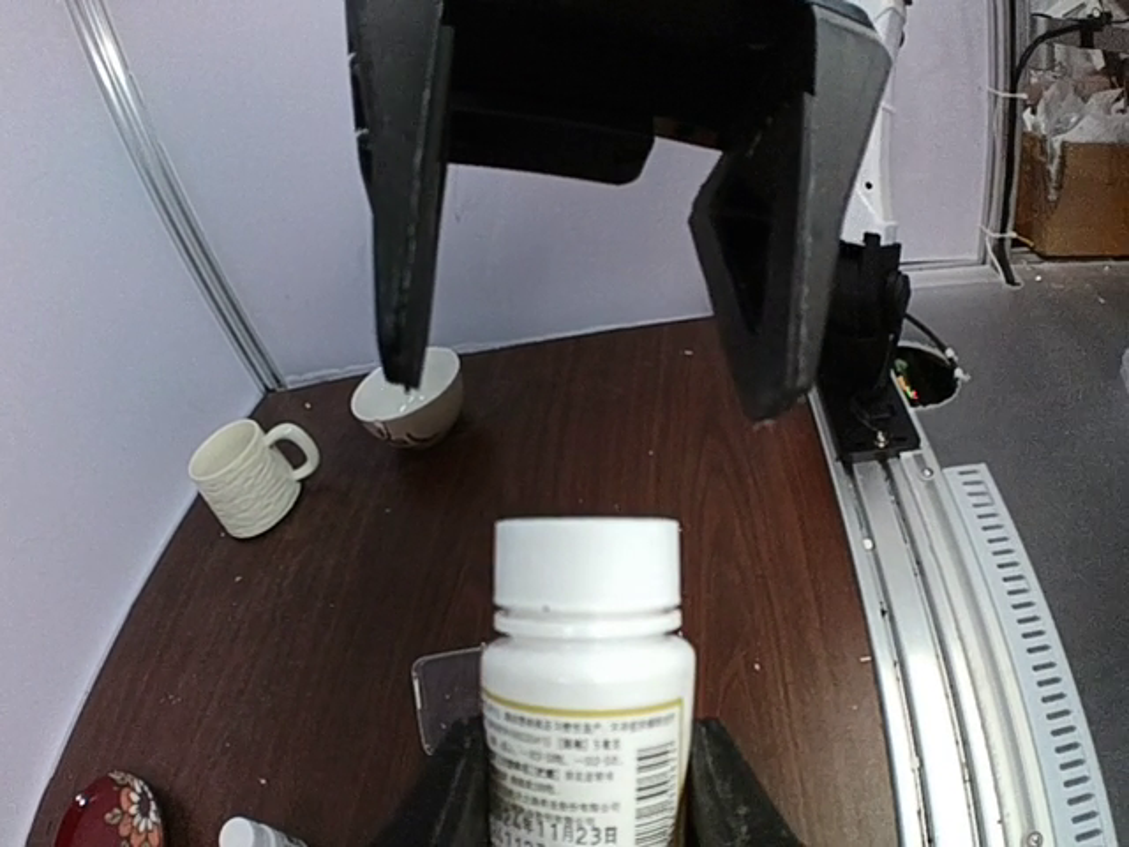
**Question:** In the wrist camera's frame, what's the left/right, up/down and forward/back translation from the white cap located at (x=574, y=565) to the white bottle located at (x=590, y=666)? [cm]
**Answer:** right 0.2 centimeters, down 1.3 centimeters, back 0.4 centimeters

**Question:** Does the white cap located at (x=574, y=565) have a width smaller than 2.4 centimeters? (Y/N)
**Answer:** Y

